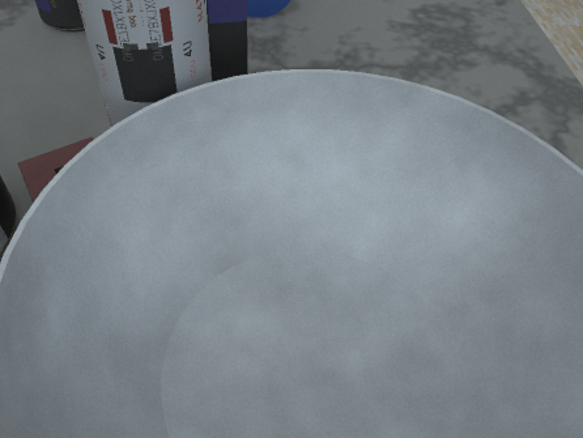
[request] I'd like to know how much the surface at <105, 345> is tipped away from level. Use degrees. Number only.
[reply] 46
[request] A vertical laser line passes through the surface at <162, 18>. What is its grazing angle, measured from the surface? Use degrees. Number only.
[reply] 0
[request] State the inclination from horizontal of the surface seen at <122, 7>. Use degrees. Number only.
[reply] 90
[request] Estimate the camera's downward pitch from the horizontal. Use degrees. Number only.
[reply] 52
